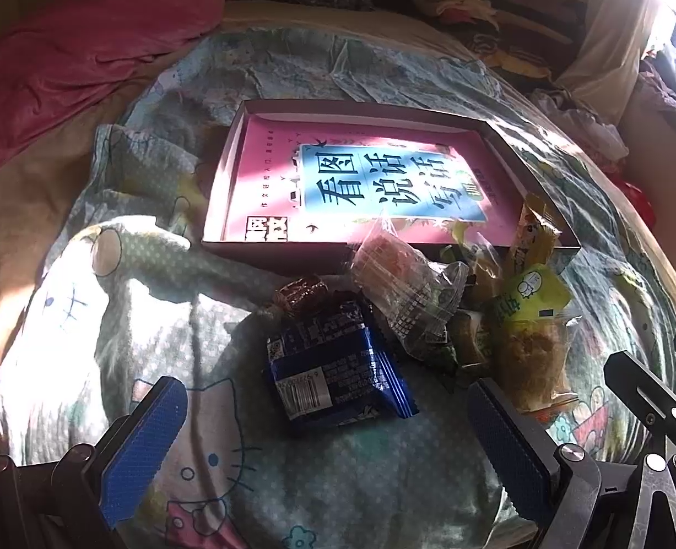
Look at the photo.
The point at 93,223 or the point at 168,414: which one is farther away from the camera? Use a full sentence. Ranking the point at 93,223 and the point at 168,414 by depth, the farther comes out as the point at 93,223.
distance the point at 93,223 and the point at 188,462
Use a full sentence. The 3D distance between the point at 93,223 and the point at 188,462 comes to 21.6 cm.
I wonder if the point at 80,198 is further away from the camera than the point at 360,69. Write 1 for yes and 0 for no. 0
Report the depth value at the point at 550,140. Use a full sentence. In camera coordinates, the point at 550,140 has a depth of 48.5 cm.
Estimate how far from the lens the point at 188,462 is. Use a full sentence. The distance between the lens and the point at 188,462 is 15.0 cm.
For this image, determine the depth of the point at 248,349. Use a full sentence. The z-distance from the camera to the point at 248,349 is 19.0 cm.
